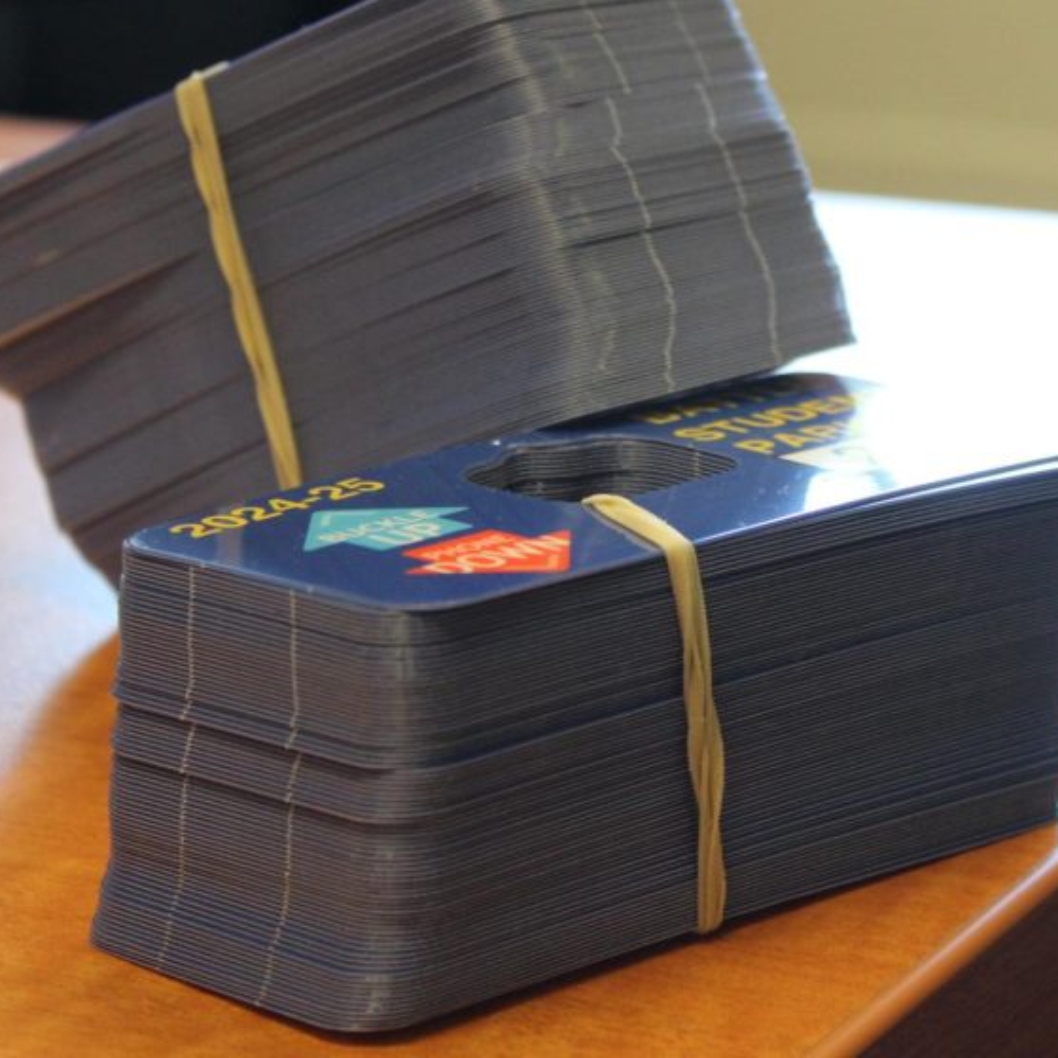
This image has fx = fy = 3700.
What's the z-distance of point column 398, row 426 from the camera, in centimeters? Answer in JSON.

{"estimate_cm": 50.7}

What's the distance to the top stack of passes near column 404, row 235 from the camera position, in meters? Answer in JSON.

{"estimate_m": 0.503}

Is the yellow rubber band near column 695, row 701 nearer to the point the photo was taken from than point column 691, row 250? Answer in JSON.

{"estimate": true}

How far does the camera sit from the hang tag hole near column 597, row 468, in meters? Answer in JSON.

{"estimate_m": 0.482}

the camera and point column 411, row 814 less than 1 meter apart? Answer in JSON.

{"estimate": true}

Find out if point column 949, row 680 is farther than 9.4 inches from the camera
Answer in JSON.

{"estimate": true}

